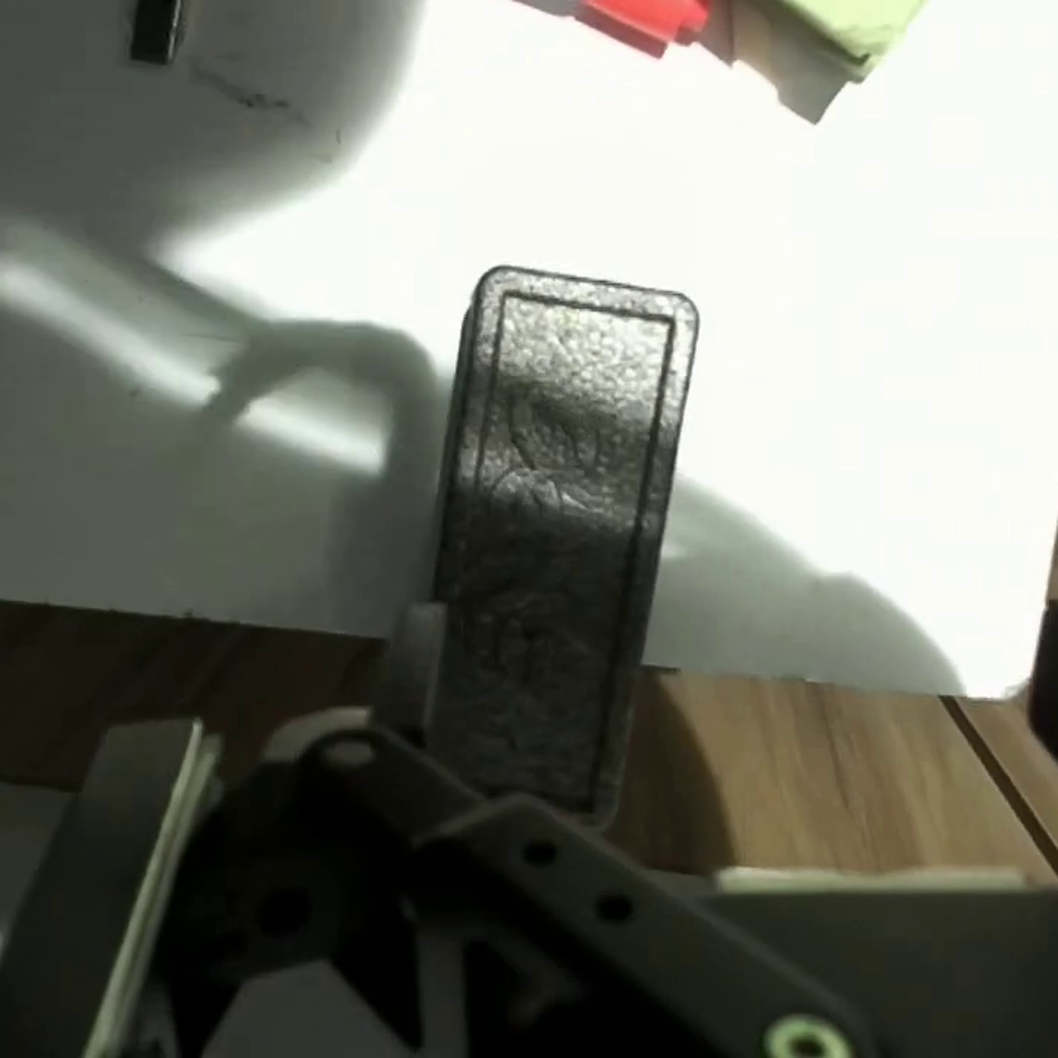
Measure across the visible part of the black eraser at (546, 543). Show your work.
Real size ≈ 5.0 cm
Opposite edges: (440, 526), (659, 562)
Size in the image = √((659 - 440)² + (562 - 526)²) = 222 px
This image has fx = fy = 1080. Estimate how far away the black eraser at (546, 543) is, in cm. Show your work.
Distance from the camera = focal length · real size / size in the image = 1080 · 5.0 / 222 = 24.3 cm
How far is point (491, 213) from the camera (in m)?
0.260
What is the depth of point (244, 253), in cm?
26.5
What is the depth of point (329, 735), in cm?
11.4
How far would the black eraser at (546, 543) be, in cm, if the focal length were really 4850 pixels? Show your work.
Distance from the camera = focal length · real size / size in the image = 4850 · 5.0 / 222 = 109.2 cm
